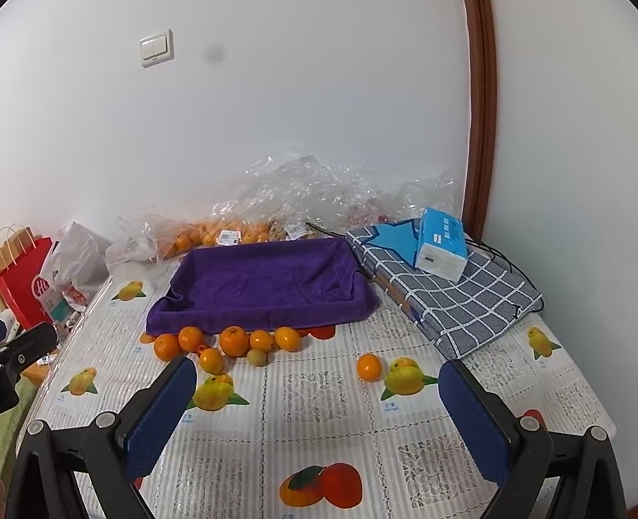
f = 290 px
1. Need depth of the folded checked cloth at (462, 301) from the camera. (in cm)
About 43.5 centimetres.
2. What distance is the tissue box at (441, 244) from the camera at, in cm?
About 46.6 centimetres.
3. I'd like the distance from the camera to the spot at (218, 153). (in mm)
About 650 millimetres.
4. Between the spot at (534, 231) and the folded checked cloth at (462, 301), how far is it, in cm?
About 30.5 centimetres.
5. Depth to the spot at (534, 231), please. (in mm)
About 529 millimetres.
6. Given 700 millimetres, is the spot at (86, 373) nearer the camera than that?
Yep.
